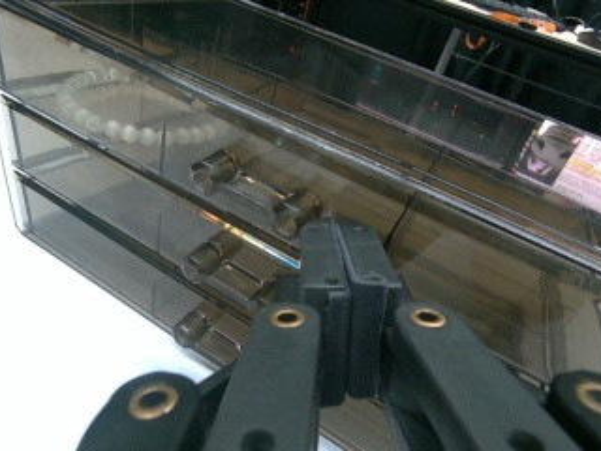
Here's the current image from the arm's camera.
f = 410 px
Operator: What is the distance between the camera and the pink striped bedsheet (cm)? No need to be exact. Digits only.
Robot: Not in this picture
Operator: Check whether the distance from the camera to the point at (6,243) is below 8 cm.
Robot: No
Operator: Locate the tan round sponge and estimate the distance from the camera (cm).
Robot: Not in this picture
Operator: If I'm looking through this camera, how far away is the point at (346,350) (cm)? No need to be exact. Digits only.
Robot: 8
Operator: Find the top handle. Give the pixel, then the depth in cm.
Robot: (254,194), 12 cm
